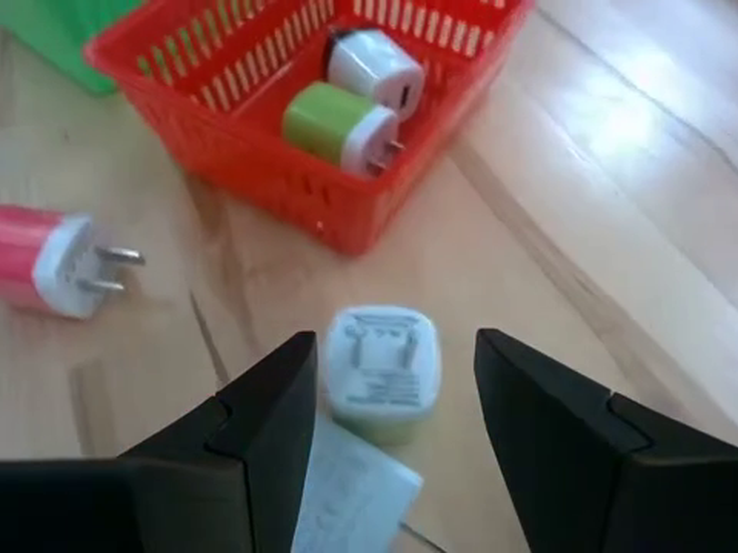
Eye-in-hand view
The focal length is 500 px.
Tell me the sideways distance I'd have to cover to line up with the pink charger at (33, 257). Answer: 11.1 centimetres to the left
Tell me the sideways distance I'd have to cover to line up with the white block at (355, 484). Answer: 1.2 centimetres to the left
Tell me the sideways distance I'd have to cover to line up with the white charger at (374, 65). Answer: 0.6 centimetres to the left
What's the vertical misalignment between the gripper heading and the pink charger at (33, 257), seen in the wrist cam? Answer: 0.8 centimetres up
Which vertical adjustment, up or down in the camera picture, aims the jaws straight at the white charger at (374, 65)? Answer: Up
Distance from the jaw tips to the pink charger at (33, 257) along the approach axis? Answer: 4.7 centimetres
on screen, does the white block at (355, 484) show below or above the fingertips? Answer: Below
